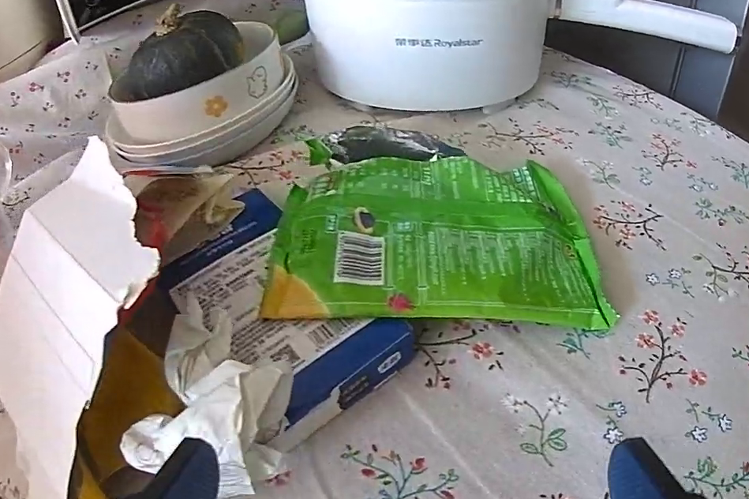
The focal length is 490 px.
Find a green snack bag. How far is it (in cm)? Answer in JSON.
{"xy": [440, 243], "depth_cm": 25.1}
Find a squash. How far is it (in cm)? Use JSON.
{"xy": [185, 54], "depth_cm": 30.0}
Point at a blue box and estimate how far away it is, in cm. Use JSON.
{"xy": [305, 355], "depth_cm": 21.7}
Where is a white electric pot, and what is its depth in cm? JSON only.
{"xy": [432, 19], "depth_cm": 30.9}
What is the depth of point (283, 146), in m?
0.360
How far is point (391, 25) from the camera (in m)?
0.317
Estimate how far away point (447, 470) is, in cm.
20.7
